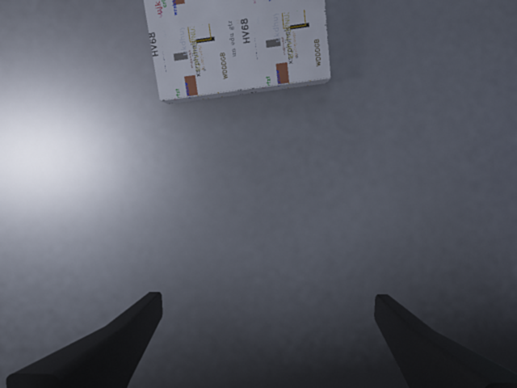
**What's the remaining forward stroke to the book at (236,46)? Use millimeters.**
The book at (236,46) is 208 millimeters ahead.

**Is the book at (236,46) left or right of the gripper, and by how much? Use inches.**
1.4 inches to the left, approximately.

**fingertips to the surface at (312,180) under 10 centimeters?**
no

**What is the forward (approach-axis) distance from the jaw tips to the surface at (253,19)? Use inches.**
About 8.2 inches along the axis.

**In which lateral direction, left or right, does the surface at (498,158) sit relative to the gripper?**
Looks like right.

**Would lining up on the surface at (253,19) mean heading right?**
no

